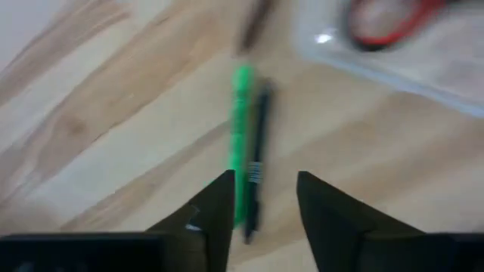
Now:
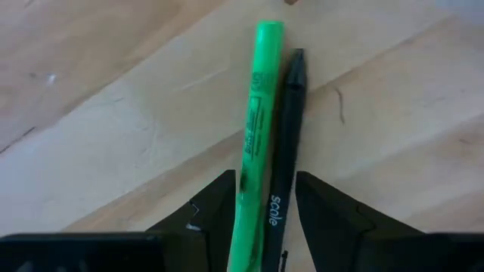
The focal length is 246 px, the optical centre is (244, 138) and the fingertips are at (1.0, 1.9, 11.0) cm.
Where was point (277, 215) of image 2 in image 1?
[256, 175]
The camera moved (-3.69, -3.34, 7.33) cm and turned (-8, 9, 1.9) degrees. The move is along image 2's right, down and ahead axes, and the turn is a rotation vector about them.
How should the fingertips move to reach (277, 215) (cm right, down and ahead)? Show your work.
Same point in image 1: (256, 175)
Lens distortion: small
With the camera's turn undone = (256, 175) rotated by (8, -9, -1.9) degrees = (218, 141)
Parallax in y = 141 - 215 = -74 px
Pixels from centre = 141 - 138 = 3 px
Depth = (focal length * move down - pixels from centre * move ahead) / parallax = (246 * (-3.34) - 3 * 7.33) / (-74) = (-821.64 - 21.99) / (-74) = -843.63 / (-74) = 11.4 cm
Right of the camera = (x - centre x) * depth / focal length = (277 - 244) * 11.4 / 246 = 1.5 cm
Down from the camera = (y - centre y) * depth / focal length = (215 - 138) * 11.4 / 246 = 3.6 cm
From the fingertips = (right, down, depth) - fingertips = (1.5, 3.6, 11.4) - (1.0, 1.9, 11.0) = (0.5, 1.7, 0.4) cm
Between the fingers? maybe
